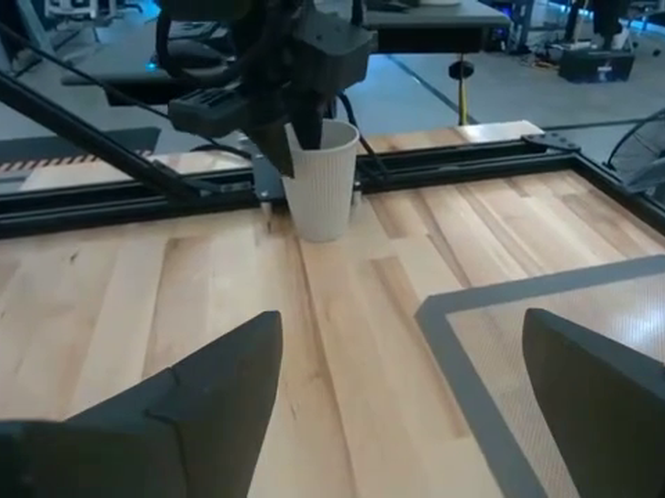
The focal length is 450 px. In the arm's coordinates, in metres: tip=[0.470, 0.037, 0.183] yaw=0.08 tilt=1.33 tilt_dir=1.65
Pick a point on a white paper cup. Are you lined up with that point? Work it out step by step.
White paper cup: at (322, 180)
Going straight down, the gripper lands: below the picture
Error right in the picture ≈ -0.051 m
Error up in the picture ≈ 0.309 m
Picture right, in the arm's axes = (cos(yaw), sin(yaw)) = (cos(0.08), sin(0.08)) = (0.997, 0.080)
Picture up, in the arm's axes = (-sin(yaw), cos(yaw)) = (-0.080, 0.997)
Move = error right × picture right + error up × picture up = -0.051 × (0.997, 0.080) + 0.309 × (-0.080, 0.997) = (-0.076, 0.304) m
New position = tip + move = (0.470, 0.037) + (-0.076, 0.304) = (0.394, 0.341) m
Length of the move = √((-0.076)² + 0.304²) = 0.313 m
Lined up (within 0.02 m)? 0.313 ≥ 0.02, so no
